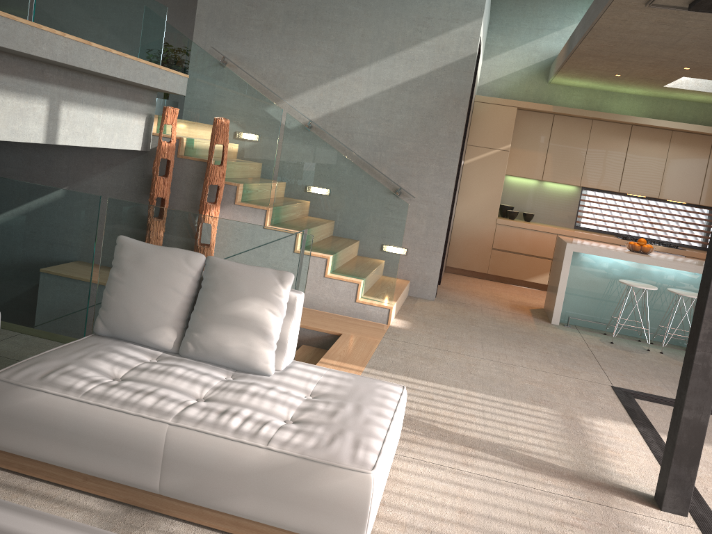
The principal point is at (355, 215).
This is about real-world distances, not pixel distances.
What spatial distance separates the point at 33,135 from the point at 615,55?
18.6 feet

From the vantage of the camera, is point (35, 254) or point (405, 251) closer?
point (35, 254)

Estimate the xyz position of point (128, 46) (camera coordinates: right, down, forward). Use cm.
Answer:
(-191, -142, 515)

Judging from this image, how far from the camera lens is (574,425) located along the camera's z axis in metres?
3.91

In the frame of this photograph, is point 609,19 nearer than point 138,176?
Yes

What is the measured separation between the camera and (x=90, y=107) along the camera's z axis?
16.2ft

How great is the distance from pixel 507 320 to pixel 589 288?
1036mm

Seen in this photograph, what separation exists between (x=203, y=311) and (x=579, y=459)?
2226 mm

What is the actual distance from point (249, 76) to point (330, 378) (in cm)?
496

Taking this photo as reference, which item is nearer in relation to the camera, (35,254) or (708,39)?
(35,254)

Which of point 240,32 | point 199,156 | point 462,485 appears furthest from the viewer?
point 240,32

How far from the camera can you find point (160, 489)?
229cm

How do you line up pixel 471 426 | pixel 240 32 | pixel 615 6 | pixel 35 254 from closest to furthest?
pixel 471 426 < pixel 35 254 < pixel 615 6 < pixel 240 32

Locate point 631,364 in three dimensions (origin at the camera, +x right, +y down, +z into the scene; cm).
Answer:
(249, 135, 555)

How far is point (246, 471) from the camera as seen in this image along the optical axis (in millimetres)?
2215

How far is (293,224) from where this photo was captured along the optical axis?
579 cm

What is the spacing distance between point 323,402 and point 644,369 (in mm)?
3921

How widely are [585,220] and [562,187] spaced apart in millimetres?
633

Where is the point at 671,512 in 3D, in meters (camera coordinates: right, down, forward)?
(1.53, 1.44, 2.98)

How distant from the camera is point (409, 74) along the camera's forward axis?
22.3 ft

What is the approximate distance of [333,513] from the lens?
2158 millimetres

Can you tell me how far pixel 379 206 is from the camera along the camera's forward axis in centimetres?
562

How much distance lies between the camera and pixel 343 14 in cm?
690
